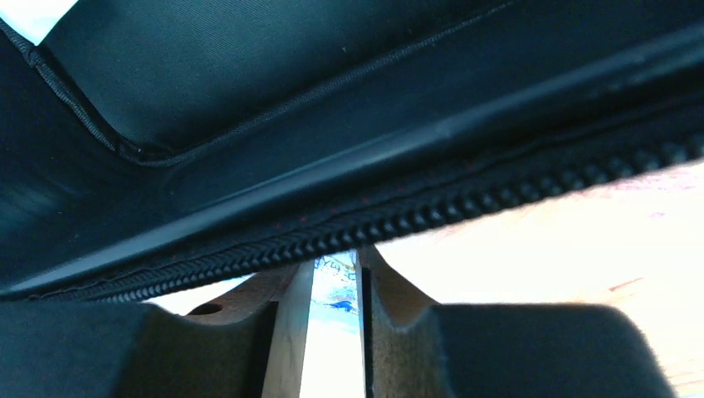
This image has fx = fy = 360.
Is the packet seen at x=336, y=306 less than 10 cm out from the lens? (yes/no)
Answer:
no
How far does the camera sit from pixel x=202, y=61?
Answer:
12.5 cm
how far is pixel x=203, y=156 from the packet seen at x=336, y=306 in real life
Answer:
9.7 cm
